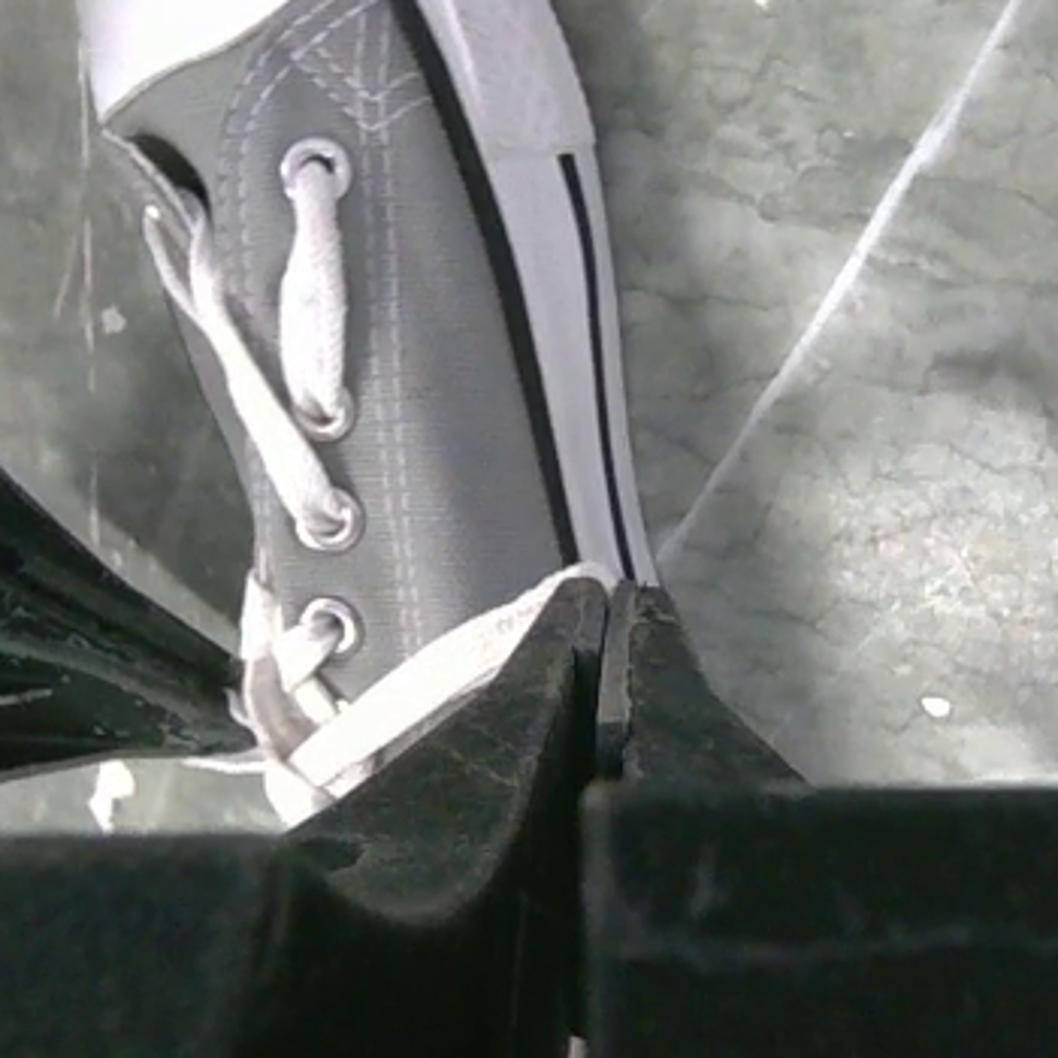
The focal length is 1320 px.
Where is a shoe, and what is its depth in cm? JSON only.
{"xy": [331, 68], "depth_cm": 18.0}
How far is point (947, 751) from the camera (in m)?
0.198
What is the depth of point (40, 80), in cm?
28.6
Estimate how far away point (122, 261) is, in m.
0.285
